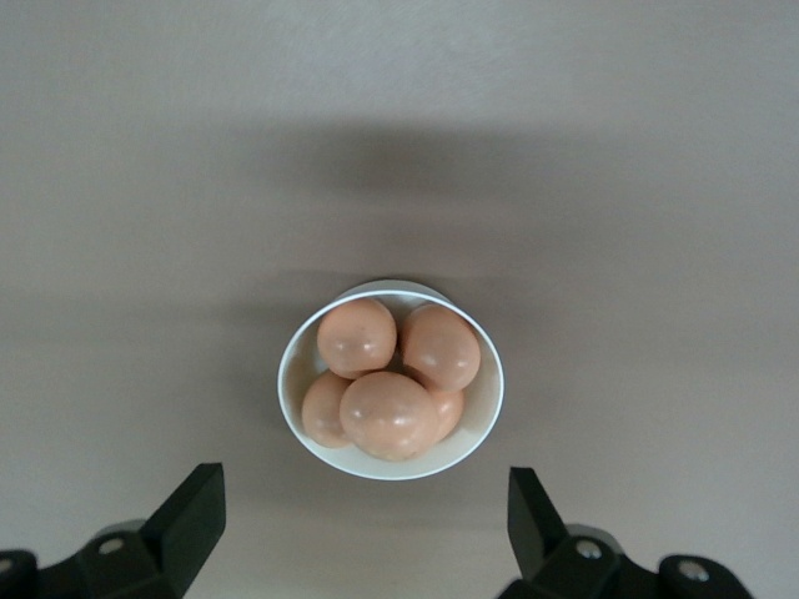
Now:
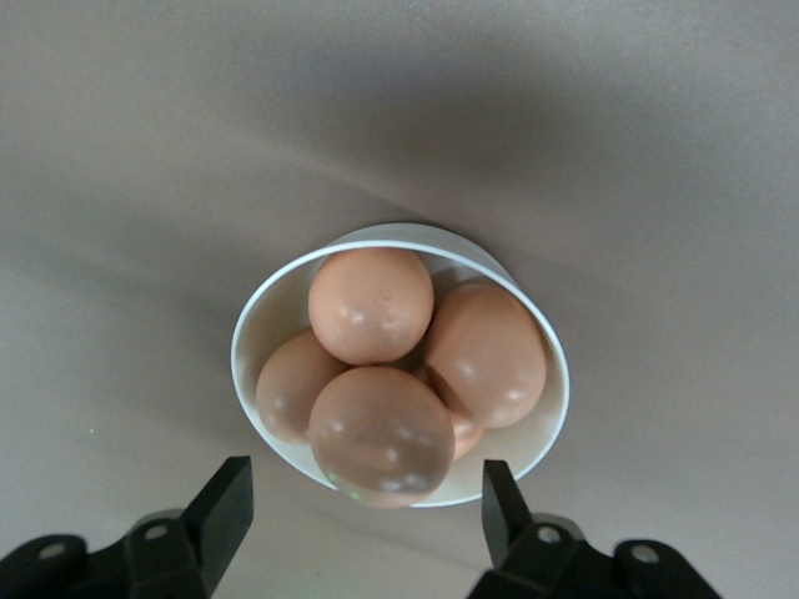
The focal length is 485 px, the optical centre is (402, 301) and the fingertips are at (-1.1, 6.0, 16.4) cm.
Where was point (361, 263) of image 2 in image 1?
[342, 314]
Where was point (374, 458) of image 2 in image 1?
[388, 427]
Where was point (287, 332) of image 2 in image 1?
[311, 378]
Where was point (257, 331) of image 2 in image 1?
[292, 382]
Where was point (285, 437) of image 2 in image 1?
[332, 444]
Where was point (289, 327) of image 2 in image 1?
[311, 375]
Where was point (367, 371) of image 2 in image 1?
[366, 377]
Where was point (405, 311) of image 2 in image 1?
[377, 334]
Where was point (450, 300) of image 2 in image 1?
[407, 321]
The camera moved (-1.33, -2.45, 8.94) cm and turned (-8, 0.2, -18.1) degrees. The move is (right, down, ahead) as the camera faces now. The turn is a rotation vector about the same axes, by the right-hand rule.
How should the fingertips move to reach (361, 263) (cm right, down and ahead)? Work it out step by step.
Match in image 1: (342, 314)
Lens distortion: small
Corrected for the turn = (342, 314) rotated by (8, -0.2, 18.1) degrees = (349, 227)
Disparity in y = 227 - 263 = -36 px
Pixels from centre = 227 - 301 = -74 px
Depth = (focal length * move down - pixels from centre * move ahead) / disparity = (485 * (-2.45) - (-74) * 8.94) / (-36) = (-1188.25 - (-661.56)) / (-36) = -526.69 / (-36) = 14.6 cm
Right of the camera = (x - centre x) * depth / focal length = (361 - 402) * 14.6 / 485 = -1.2 cm
Down from the camera = (y - centre y) * depth / focal length = (263 - 301) * 14.6 / 485 = -1.1 cm
From the fingertips = (right, down, depth) - fingertips = (-1.2, -1.1, 14.6) - (-1.1, 6.0, 16.4) = (-0.1, -7.1, -1.8) cm
Is that point where the fingertips would close? no
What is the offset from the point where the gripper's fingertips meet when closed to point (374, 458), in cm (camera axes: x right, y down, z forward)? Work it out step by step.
Match in image 1: (388, 427)
Lens distortion: small
Corrected for the turn = (388, 427) rotated by (8, -0.2, 18.1) degrees = (360, 347)
Disparity in y = 347 - 458 = -111 px
Pixels from centre = 347 - 301 = 46 px
Depth = (focal length * move down - pixels from centre * move ahead) / disparity = (485 * (-2.45) - 46 * 8.94) / (-111) = (-1188.25 - 411.24) / (-111) = -1599.49 / (-111) = 14.4 cm
Right of the camera = (x - centre x) * depth / focal length = (374 - 402) * 14.4 / 485 = -0.8 cm
Down from the camera = (y - centre y) * depth / focal length = (458 - 301) * 14.4 / 485 = 4.7 cm
From the fingertips = (right, down, depth) - fingertips = (-0.8, 4.7, 14.4) - (-1.1, 6.0, 16.4) = (0.3, -1.3, -2.0) cm
Is that point where the fingertips would close? maybe
